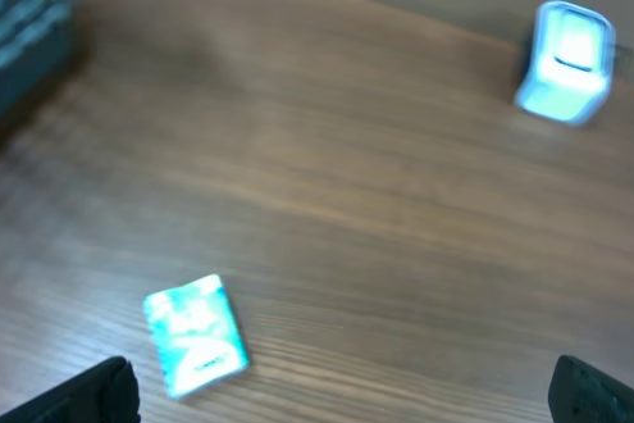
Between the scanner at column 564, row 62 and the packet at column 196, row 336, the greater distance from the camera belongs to the scanner.
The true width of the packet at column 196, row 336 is 57mm.
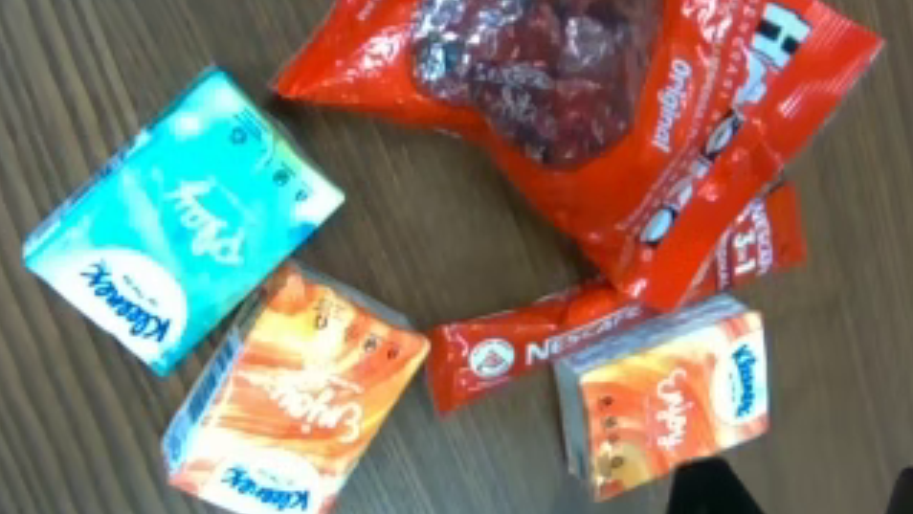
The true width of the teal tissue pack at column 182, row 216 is 51mm.
